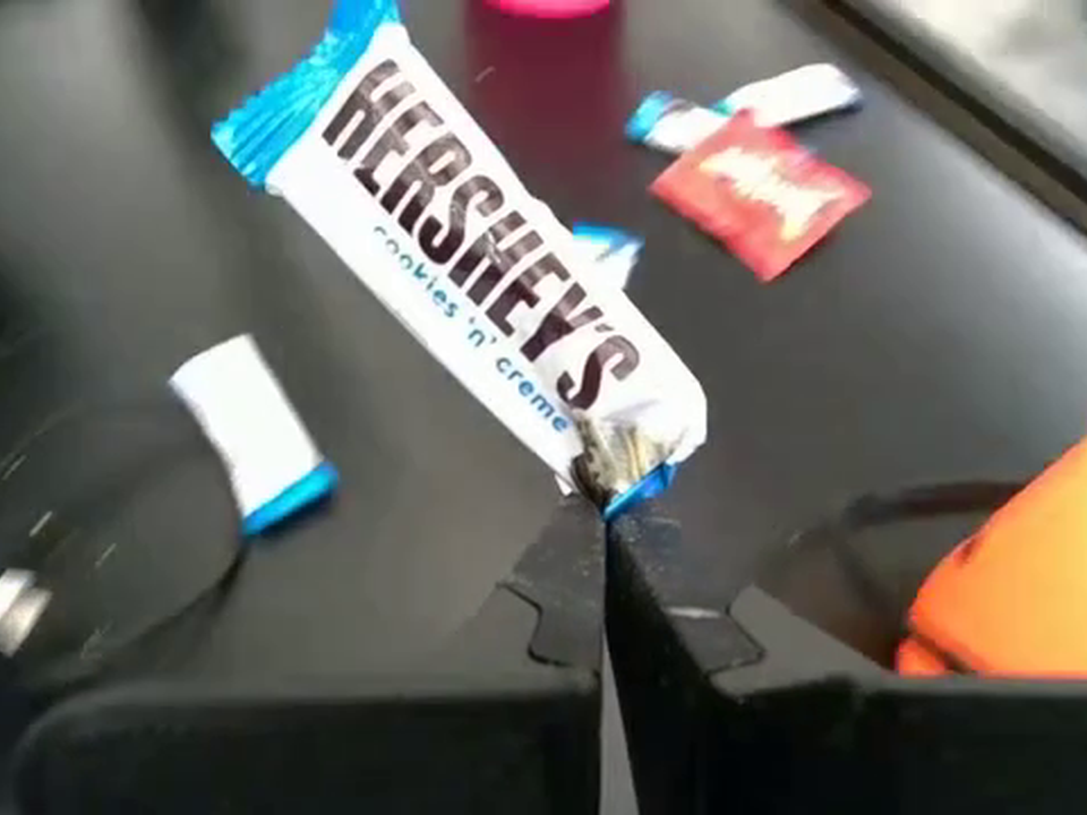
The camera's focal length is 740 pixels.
<question>What's the minimum gripper opening that fits around the red packet @ (750,184) (cm)?</question>
<answer>8.3 centimeters</answer>
<question>Camera distance of the red packet @ (750,184) (cm)?</question>
<answer>38.3 centimeters</answer>
<question>Measure the straight-line distance from the red packet @ (750,184) to the slim candy bar @ (358,139). [cm]</question>
<answer>32.7 centimeters</answer>
